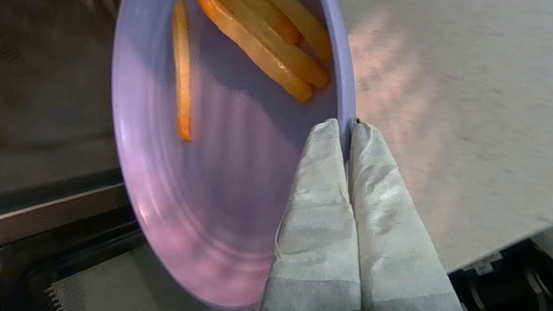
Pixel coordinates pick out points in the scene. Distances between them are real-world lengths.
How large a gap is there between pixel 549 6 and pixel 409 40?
0.096 metres

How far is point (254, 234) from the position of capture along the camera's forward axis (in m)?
0.197

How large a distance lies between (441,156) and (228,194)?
0.178 meters

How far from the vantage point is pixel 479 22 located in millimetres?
256

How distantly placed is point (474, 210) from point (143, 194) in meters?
0.245

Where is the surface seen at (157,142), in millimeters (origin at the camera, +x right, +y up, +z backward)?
(-76, 8, -248)

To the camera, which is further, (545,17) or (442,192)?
(442,192)

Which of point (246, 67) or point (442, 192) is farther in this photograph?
point (442, 192)

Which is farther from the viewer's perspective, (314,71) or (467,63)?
(467,63)

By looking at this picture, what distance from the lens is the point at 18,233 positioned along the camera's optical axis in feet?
0.944

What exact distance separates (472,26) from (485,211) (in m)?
0.142

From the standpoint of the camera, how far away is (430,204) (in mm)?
305

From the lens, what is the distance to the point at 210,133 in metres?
0.234

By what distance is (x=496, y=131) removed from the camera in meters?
0.263

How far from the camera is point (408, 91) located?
0.987 ft

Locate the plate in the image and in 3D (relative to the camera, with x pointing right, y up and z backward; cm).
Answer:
[213, 176], at (-3.7, -1.3, -23.1)

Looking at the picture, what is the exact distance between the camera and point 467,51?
265mm

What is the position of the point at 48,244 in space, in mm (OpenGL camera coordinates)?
(-172, -68, -297)
